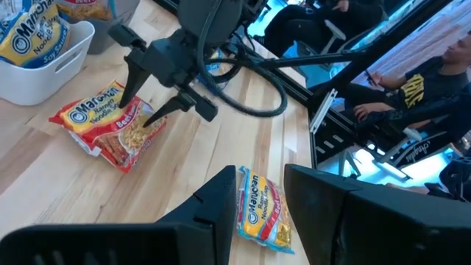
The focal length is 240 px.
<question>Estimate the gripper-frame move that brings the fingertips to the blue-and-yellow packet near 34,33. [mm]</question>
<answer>247 to the left, 73 up, 201 forward</answer>
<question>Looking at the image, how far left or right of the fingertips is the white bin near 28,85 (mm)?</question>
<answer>264 to the left</answer>
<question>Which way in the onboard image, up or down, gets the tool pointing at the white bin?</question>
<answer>up</answer>
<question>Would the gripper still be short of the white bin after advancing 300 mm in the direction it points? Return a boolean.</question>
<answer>false</answer>
